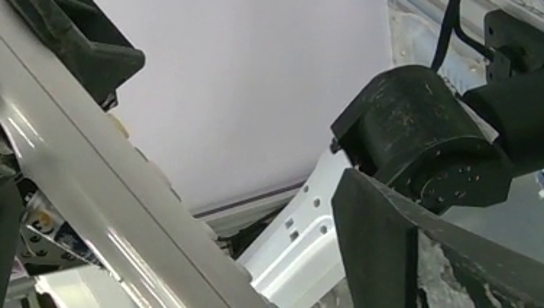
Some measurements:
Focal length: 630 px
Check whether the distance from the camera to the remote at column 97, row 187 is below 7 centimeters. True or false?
false

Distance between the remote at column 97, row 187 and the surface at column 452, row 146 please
282 millimeters

